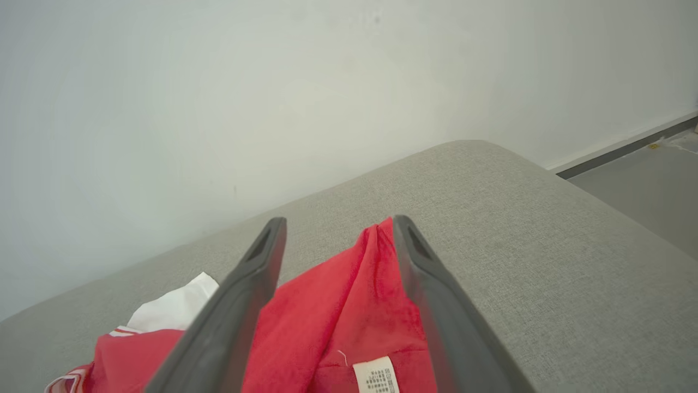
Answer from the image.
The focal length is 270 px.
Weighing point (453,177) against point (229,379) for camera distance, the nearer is point (229,379).
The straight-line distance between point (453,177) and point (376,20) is 32.0 centimetres.
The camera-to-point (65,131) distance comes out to 46.5 centimetres.
